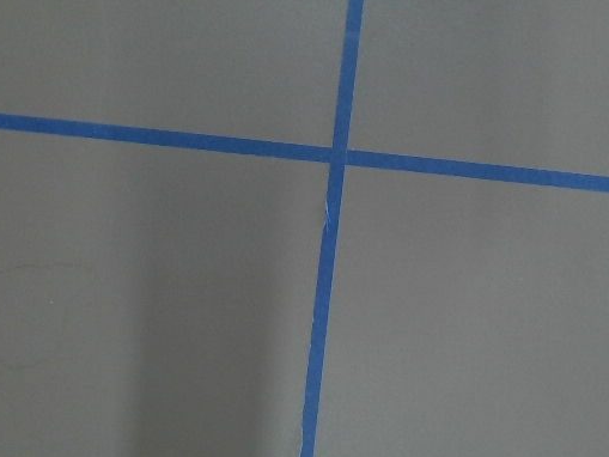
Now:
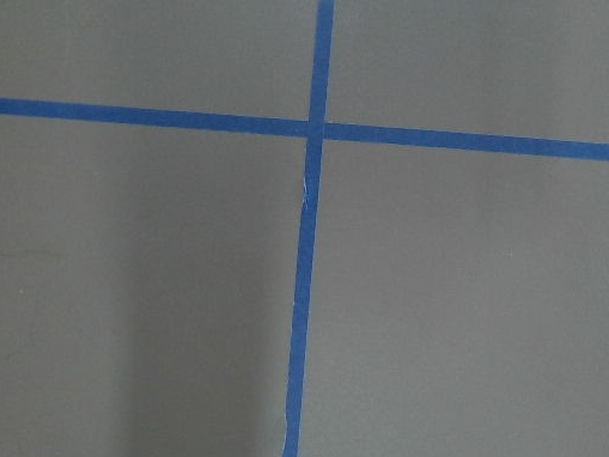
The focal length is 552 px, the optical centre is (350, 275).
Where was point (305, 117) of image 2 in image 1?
[329, 144]
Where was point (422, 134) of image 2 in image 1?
[439, 163]
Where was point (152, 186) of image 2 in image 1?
[181, 204]
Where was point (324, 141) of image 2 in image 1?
[346, 167]
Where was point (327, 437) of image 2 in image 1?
[341, 449]
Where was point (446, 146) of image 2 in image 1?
[461, 175]
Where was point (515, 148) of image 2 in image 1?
[525, 179]
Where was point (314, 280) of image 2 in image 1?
[332, 298]
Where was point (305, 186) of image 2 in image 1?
[327, 208]
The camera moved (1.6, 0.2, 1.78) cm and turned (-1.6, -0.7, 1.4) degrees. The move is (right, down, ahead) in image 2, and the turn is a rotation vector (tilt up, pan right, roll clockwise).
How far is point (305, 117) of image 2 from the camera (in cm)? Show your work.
In image 1: (329, 144)
Lens distortion: small
Without the rotation = (329, 144) rotated by (1.6, 0.7, -1.4) degrees = (332, 128)
Disparity in x = 332 - 305 = 27 px
Pixels from centre = 332 - 350 = -18 px
Depth = (focal length × move right - pixels from centre × move ahead) / disparity = (552 × 1.6 - (-18) × 1.78) / 27 = (883.2 - (-32.04)) / 27 = 915.24 / 27 = 33.9 cm
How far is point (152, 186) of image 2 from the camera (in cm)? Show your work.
In image 1: (181, 204)
Lens distortion: small
Without the rotation = (181, 204) rotated by (1.6, 0.7, -1.4) degrees = (186, 193)
Disparity in x = 186 - 152 = 34 px
Pixels from centre = 186 - 350 = -164 px
Depth = (focal length × move right - pixels from centre × move ahead) / disparity = (552 × 1.6 - (-164) × 1.78) / 34 = (883.2 - (-291.92)) / 34 = 1175.12 / 34 = 34.6 cm
